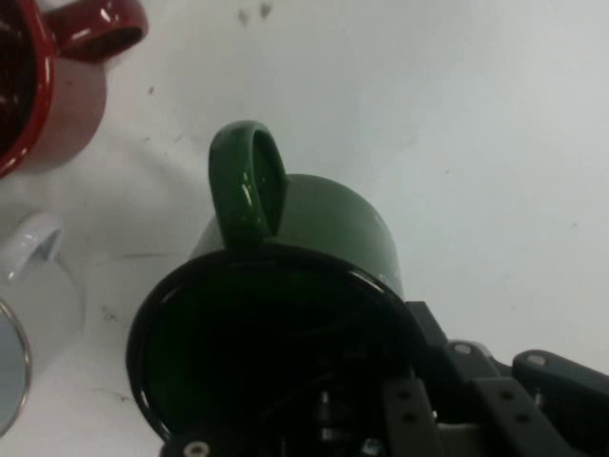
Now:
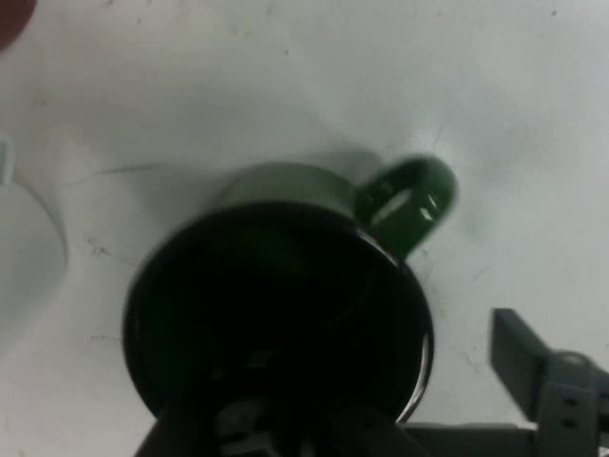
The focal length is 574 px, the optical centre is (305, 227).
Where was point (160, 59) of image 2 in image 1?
[174, 179]
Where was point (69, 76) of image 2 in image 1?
[107, 187]
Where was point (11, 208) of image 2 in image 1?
[48, 281]
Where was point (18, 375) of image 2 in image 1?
[27, 420]
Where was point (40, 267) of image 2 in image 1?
[63, 327]
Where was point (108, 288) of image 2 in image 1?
[112, 348]
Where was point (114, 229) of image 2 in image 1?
[124, 301]
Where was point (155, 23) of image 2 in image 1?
[174, 155]
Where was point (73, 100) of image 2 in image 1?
[107, 204]
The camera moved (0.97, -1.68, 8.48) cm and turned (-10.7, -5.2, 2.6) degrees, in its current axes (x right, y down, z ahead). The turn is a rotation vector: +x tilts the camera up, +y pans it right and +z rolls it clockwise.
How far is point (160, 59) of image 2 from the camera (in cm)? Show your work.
Same point in image 1: (174, 179)
Lens distortion: small
Corrected for the turn = (174, 179) rotated by (10.7, 5.2, -2.6) degrees = (220, 75)
Parallax in x = 220 - 160 = 60 px
Pixels from centre = 220 - 305 = -85 px
Depth = (focal length · move right - pixels from centre · move ahead) / parallax = (574 · 0.97 - (-85) · 8.48) / 60 = (556.78 - (-720.8)) / 60 = 1277.58 / 60 = 21.3 cm
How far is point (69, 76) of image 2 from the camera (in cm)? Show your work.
Same point in image 1: (107, 187)
Lens distortion: small
Corrected for the turn = (107, 187) rotated by (10.7, 5.2, -2.6) degrees = (155, 87)
Parallax in x = 155 - 69 = 86 px
Pixels from centre = 155 - 305 = -150 px
Depth = (focal length · move right - pixels from centre · move ahead) / parallax = (574 · 0.97 - (-150) · 8.48) / 86 = (556.78 - (-1272)) / 86 = 1828.78 / 86 = 21.3 cm
